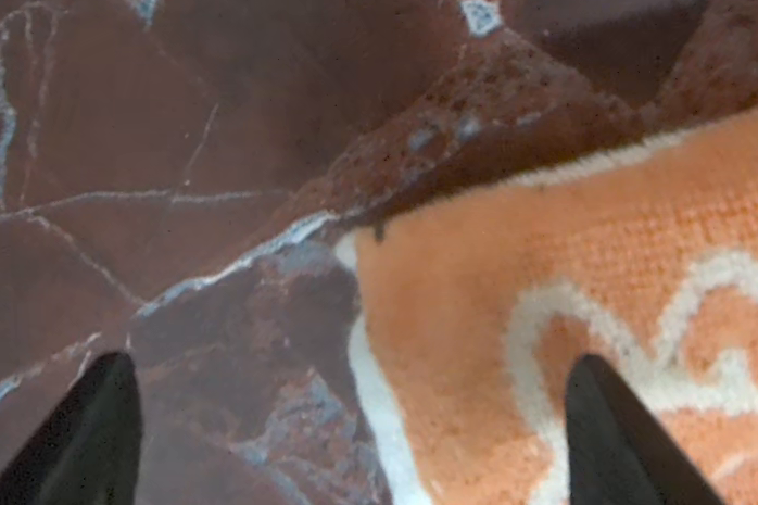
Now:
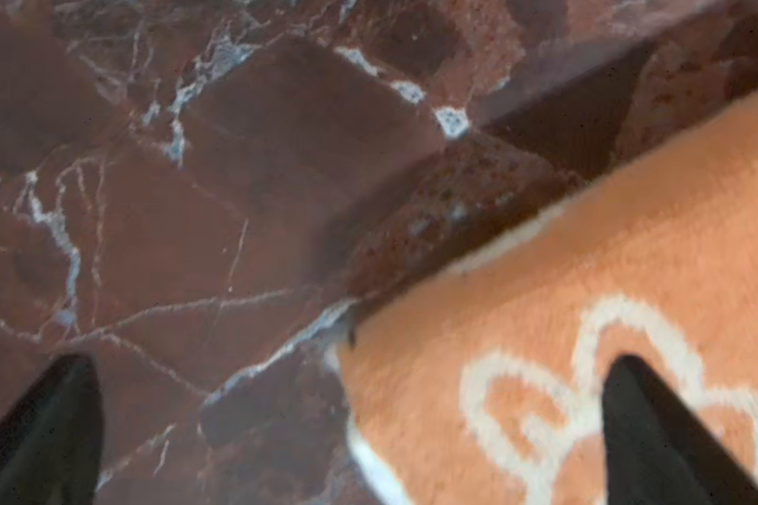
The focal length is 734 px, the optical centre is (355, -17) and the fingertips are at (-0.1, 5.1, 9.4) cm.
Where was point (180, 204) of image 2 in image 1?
[142, 73]
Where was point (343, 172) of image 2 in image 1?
[341, 59]
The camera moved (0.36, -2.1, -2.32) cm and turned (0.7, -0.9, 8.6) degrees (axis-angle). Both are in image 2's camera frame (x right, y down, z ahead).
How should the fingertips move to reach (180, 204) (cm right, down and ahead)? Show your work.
Same point in image 1: (142, 73)
Lens distortion: small, but non-square pixels can throw off triangulation
Depth by eye ≈ 14.8 cm
Right of the camera ≈ -3.5 cm
Down from the camera ≈ 4.2 cm
From the fingertips = (right, down, depth) - fingertips = (-3.5, 4.2, 14.8) - (-0.1, 5.1, 9.4) = (-3.4, -0.9, 5.4) cm
Would the fingertips close on that exact spot? no
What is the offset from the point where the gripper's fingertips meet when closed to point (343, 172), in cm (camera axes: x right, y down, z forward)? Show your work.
Same point in image 1: (341, 59)
Lens distortion: small, but non-square pixels can throw off triangulation
Depth by eye ≈ 14.1 cm
Right of the camera ≈ -0.2 cm
Down from the camera ≈ 3.4 cm
From the fingertips = (right, down, depth) - fingertips = (-0.2, 3.4, 14.1) - (-0.1, 5.1, 9.4) = (-0.1, -1.7, 4.7) cm
Would the fingertips close on that exact spot? no
